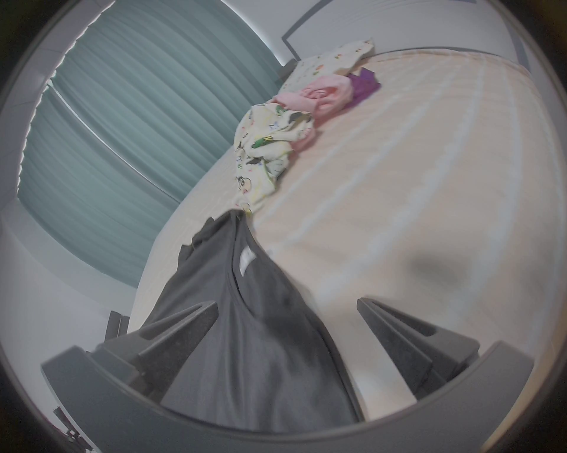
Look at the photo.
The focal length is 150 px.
Tell which is farther away: the spot at pixel (313, 251) or the spot at pixel (223, 224).
Answer: spot at pixel (223, 224)
Judging from the image, how far is the spot at pixel (316, 134) from the spot at pixel (364, 191)? Use centimeters. Leave out the unit.
Answer: 21.3
From where this photo was taken, how far away is the spot at pixel (373, 251)? Use centimeters. Leave out the unit.
Answer: 11.3
